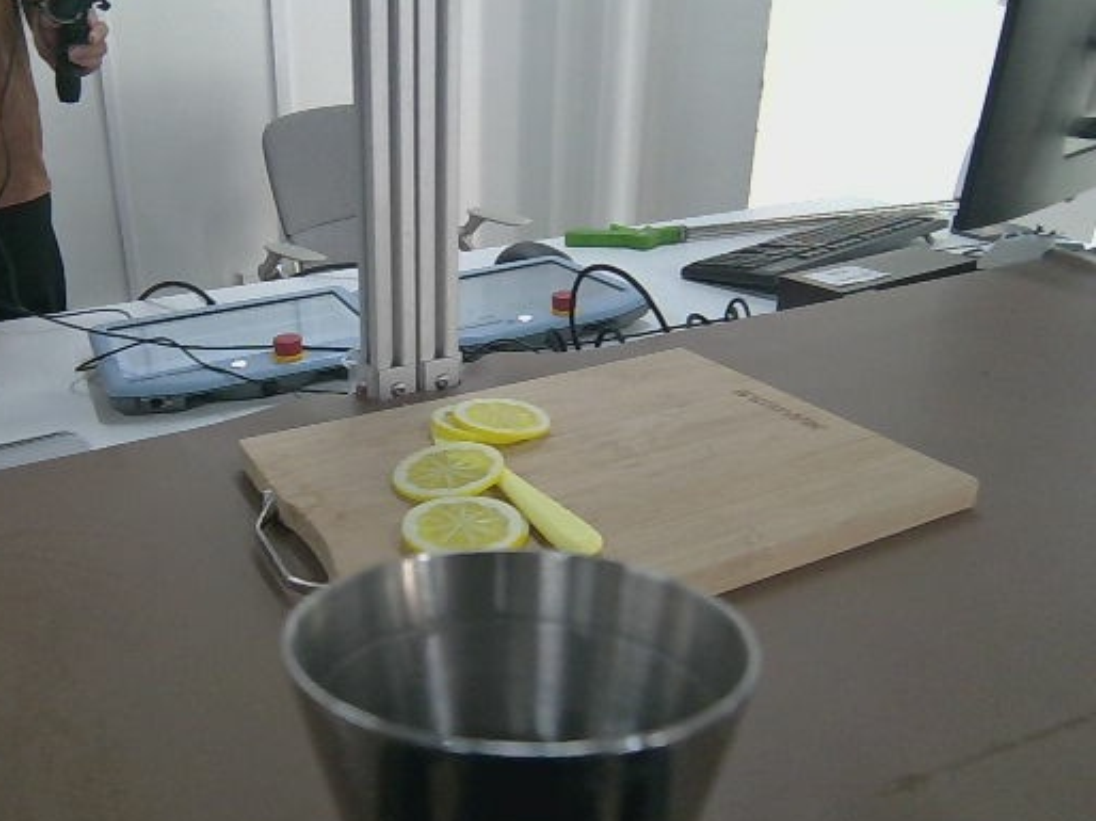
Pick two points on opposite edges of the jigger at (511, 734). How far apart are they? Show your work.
Physical span ≈ 8.1 cm
Edges: (310, 734), (730, 734)
Span in the image = 730 - 310 = 420 px
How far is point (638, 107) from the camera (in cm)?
258.1
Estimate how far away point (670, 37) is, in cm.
248.2
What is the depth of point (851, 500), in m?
0.499
